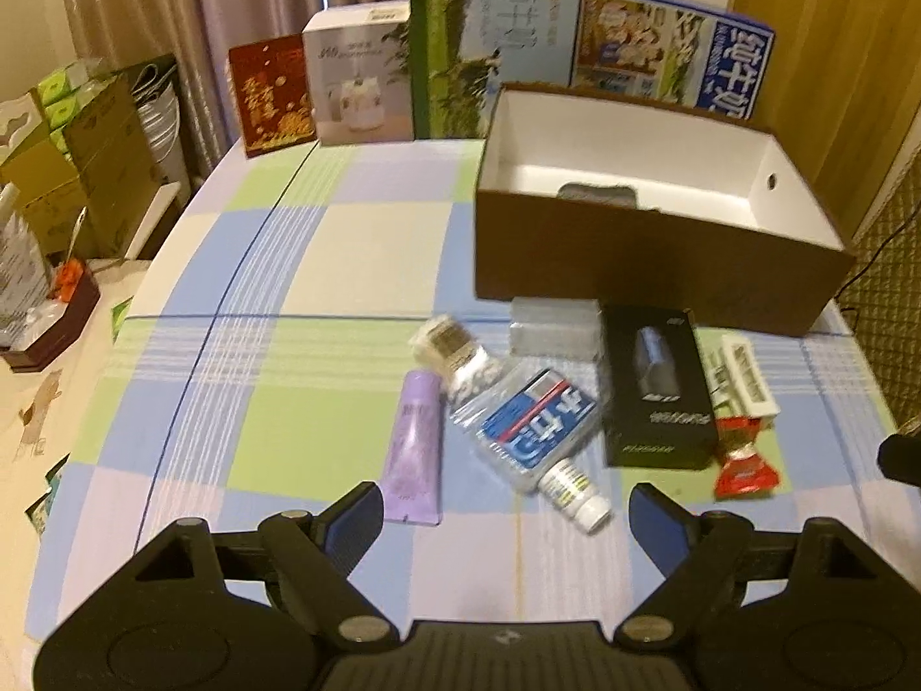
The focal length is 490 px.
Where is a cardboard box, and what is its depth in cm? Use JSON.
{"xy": [726, 237], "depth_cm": 34.6}
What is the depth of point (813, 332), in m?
0.441
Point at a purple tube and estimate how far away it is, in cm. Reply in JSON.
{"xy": [409, 483], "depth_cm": 31.8}
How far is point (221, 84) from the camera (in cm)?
120.3
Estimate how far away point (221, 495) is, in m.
0.309
